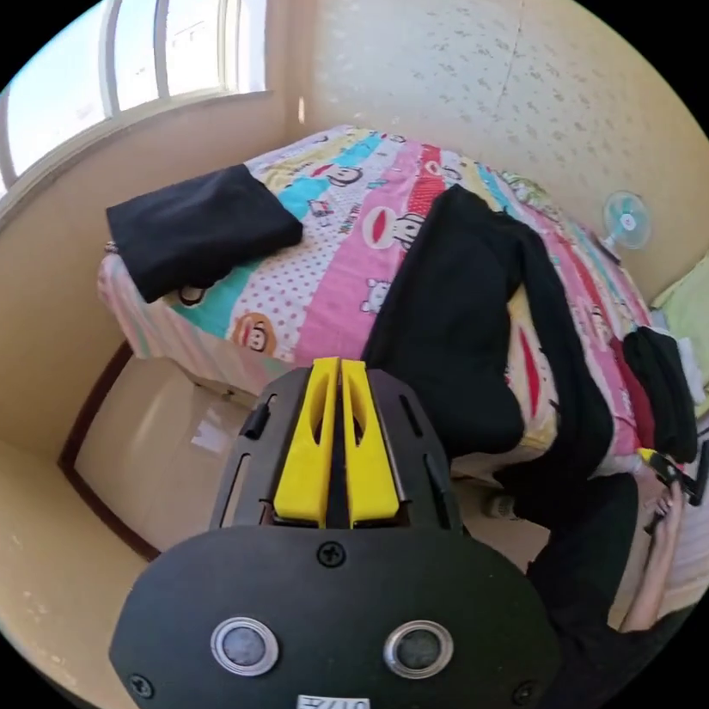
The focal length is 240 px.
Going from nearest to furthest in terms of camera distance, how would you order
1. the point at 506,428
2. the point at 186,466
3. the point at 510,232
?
1. the point at 506,428
2. the point at 510,232
3. the point at 186,466

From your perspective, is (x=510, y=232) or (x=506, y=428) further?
(x=510, y=232)

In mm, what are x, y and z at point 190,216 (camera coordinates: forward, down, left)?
(352, -265, 305)

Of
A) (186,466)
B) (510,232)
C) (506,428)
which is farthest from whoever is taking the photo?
(186,466)

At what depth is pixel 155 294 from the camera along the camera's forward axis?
0.307 metres

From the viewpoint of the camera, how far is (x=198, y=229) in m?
0.347

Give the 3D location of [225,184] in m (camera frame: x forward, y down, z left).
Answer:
(0.422, -0.388, 0.284)

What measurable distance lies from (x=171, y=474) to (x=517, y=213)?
6.209 ft

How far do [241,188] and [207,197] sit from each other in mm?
84

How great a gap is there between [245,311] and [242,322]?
0.060 feet

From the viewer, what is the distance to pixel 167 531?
0.660 meters

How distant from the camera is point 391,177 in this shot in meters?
0.731

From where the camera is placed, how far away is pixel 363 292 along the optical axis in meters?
0.388

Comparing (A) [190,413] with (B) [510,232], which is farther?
(A) [190,413]

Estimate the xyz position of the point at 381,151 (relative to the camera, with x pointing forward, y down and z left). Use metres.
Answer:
(0.960, -1.006, -0.141)

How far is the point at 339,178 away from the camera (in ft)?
2.223

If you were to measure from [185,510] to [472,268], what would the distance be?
128.9 centimetres

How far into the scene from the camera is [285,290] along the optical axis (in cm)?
37.1

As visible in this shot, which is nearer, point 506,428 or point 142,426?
point 506,428

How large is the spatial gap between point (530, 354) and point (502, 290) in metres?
0.137

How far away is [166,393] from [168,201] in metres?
0.955

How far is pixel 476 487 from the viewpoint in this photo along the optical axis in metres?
0.857

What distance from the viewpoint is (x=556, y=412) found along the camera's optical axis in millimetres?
337
